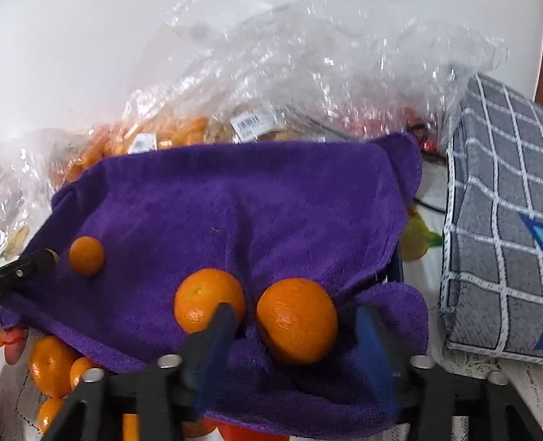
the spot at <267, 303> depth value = 109 millimetres
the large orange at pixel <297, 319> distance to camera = 100 millimetres
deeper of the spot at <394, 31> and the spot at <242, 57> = The spot at <242, 57>
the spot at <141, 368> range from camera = 101 millimetres
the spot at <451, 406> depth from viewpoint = 45 millimetres
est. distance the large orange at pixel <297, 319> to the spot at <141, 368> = 77 millimetres
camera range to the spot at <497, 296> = 109 millimetres
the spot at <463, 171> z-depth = 177 millimetres
